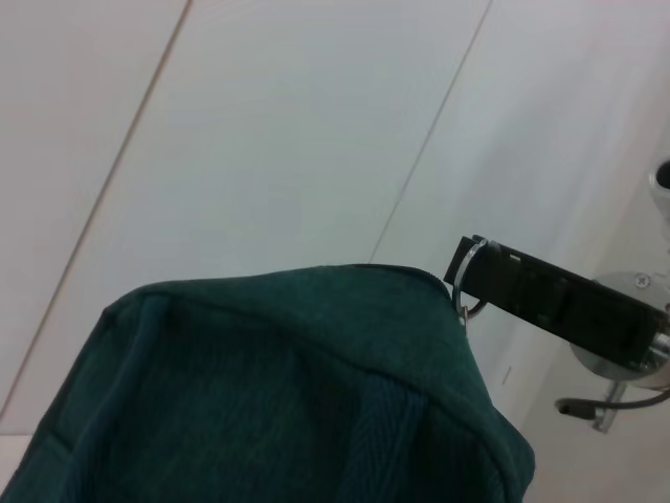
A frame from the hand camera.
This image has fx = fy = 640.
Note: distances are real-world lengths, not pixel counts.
* **pixel 660,34 ↔ pixel 192,150 distance:** 1.19 metres.
* **pixel 520,130 ↔ pixel 650,238 distance:** 0.92 metres.
* **pixel 336,66 ↔ pixel 517,400 distance:** 1.19 metres.
* **nearer to lens (pixel 520,130 / pixel 650,238):** Pixel 520,130.
* **pixel 660,34 depth value:** 1.30 metres.
* **pixel 544,254 depth:** 1.28 metres.
* **pixel 336,66 rearward offset from pixel 192,150:** 0.09 metres.
